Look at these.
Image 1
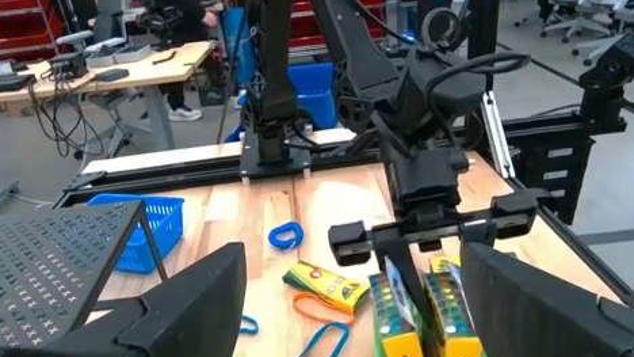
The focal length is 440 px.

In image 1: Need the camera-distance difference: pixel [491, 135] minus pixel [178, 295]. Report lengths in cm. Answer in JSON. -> {"answer_cm": 65.5}
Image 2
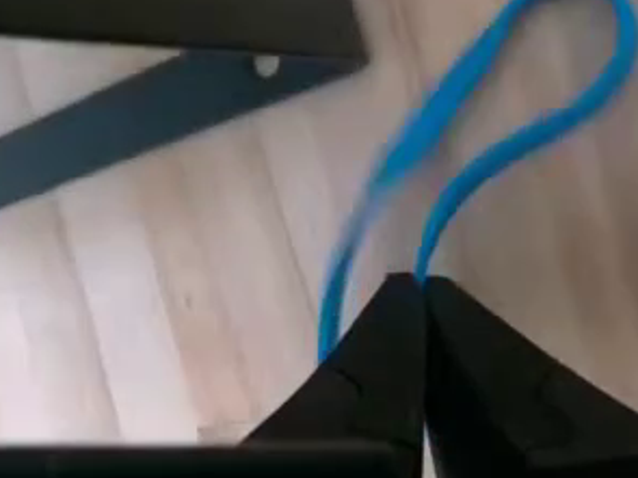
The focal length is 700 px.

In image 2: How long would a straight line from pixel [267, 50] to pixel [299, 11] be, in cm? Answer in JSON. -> {"answer_cm": 1.2}
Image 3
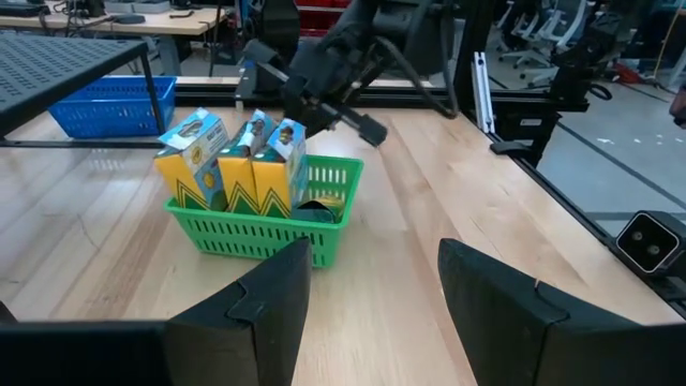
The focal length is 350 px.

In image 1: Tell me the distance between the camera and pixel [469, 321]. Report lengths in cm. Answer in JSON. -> {"answer_cm": 33.1}
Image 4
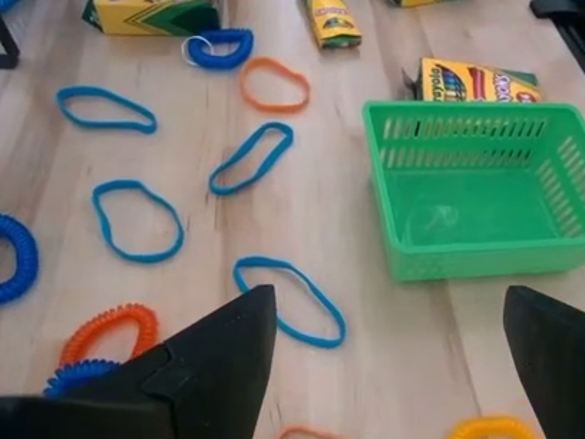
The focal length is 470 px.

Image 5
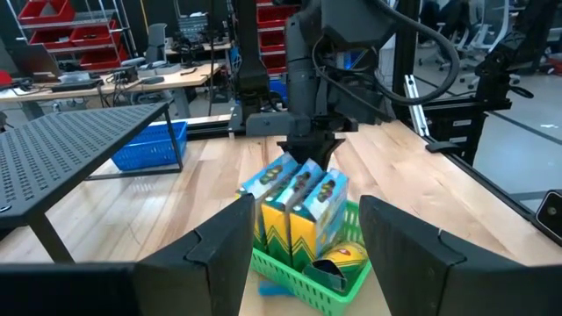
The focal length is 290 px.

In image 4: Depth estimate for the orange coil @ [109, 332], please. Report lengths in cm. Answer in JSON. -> {"answer_cm": 26.3}
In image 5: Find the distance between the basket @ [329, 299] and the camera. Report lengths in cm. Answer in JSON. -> {"answer_cm": 24.0}
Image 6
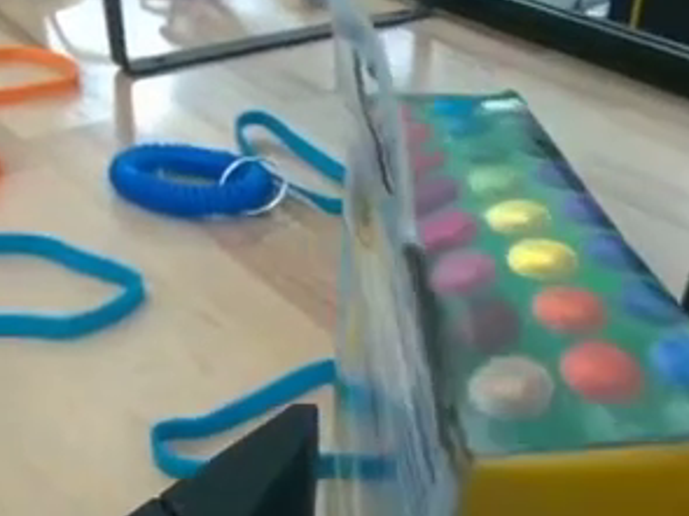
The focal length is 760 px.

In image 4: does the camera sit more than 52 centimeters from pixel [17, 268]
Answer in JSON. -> {"answer": false}
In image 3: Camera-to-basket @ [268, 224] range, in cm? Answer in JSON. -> {"answer_cm": 27.4}
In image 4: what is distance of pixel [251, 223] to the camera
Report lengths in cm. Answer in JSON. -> {"answer_cm": 30.7}
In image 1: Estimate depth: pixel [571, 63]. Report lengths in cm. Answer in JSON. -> {"answer_cm": 368.3}
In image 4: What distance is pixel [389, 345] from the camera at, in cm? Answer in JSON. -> {"answer_cm": 25.9}
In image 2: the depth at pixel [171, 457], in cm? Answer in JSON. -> {"answer_cm": 3.7}
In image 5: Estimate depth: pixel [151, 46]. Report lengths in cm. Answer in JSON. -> {"answer_cm": 285.5}
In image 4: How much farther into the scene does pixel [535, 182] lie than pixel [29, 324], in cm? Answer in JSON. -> {"answer_cm": 5.9}
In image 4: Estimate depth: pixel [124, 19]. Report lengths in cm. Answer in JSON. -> {"answer_cm": 40.5}
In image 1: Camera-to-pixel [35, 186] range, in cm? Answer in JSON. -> {"answer_cm": 263.8}
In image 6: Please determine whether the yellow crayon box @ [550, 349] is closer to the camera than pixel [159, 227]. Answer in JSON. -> {"answer": true}
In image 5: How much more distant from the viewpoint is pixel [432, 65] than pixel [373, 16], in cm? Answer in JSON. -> {"answer_cm": 411.7}
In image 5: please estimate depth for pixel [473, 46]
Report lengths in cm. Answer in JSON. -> {"answer_cm": 363.0}
